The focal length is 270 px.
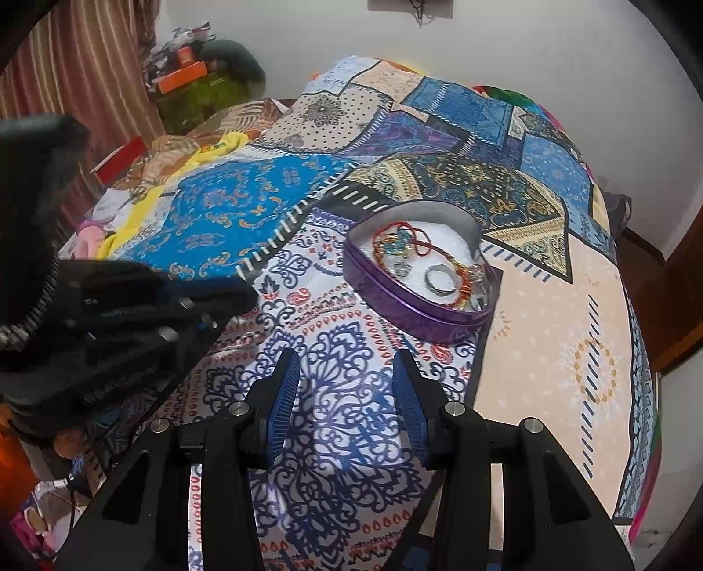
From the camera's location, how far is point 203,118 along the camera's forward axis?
1.01 metres

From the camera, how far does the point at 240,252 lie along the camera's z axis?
8.18 inches

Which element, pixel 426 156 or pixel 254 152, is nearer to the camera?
pixel 426 156

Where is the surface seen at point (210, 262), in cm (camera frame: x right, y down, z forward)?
(-10.4, -2.3, 19.8)

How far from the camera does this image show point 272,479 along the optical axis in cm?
11.2

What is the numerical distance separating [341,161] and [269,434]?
0.961 ft

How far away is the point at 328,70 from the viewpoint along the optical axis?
1.773 feet

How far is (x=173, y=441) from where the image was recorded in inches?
2.40

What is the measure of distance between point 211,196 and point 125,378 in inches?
10.25

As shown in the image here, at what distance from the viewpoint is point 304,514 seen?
9.9 centimetres

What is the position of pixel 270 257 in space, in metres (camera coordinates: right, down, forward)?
(-0.054, -0.025, 0.203)

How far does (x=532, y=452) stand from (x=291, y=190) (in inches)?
11.26

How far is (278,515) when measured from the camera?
98 millimetres

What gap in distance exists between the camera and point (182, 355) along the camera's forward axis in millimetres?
89

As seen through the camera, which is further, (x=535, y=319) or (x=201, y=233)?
(x=201, y=233)

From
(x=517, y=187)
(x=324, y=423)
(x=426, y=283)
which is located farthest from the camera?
(x=517, y=187)

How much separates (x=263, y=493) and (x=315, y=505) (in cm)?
2.7

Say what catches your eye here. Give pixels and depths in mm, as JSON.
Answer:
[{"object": "patchwork bedspread", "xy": [570, 308], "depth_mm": 165}, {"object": "yellow cloth", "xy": [132, 219], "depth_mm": 393}, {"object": "tin", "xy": [408, 308], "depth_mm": 147}]
